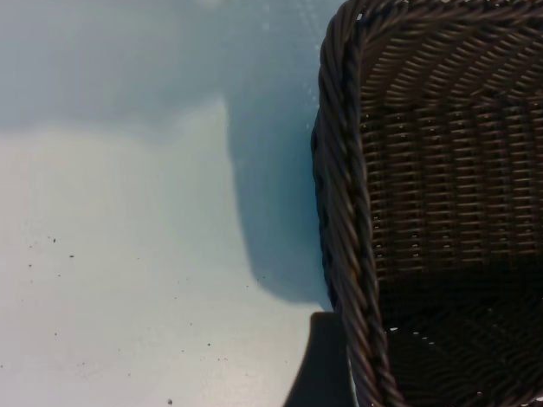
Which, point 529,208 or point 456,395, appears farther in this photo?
point 529,208

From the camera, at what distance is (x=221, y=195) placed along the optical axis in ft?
0.846

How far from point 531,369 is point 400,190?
0.114m

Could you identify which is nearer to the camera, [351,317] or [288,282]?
[351,317]

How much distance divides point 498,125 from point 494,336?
5.06 inches

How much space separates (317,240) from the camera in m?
0.275

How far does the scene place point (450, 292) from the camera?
28.3 centimetres

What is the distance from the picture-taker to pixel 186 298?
0.830 ft

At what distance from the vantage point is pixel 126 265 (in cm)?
24.3

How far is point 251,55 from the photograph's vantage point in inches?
10.32

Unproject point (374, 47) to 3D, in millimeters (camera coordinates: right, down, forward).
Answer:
(47, -71, 202)

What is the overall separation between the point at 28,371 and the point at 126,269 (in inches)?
2.66

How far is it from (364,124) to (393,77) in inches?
1.33

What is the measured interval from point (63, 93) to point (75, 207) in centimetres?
5.9

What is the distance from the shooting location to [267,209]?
266 mm

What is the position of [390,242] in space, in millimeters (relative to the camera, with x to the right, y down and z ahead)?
(72, 23, 274)

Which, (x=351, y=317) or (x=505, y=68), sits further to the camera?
(x=505, y=68)

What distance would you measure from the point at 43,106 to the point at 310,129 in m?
0.147

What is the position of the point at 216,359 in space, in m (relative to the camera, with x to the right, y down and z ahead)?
(-0.031, 0.089, 0.258)

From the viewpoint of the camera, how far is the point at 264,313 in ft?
0.873

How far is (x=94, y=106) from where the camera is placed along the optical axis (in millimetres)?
238
